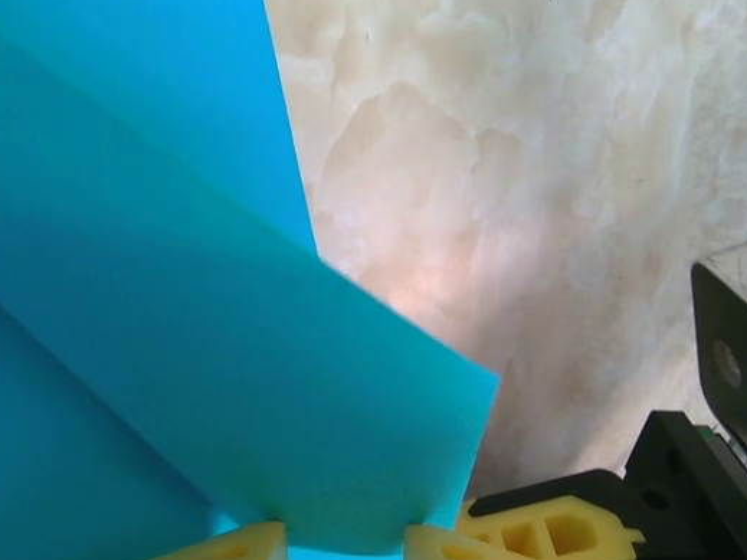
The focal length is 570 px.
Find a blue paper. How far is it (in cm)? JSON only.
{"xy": [317, 416], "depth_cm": 9.1}
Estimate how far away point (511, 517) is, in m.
0.12
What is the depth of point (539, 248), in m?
0.16
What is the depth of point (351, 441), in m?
0.09
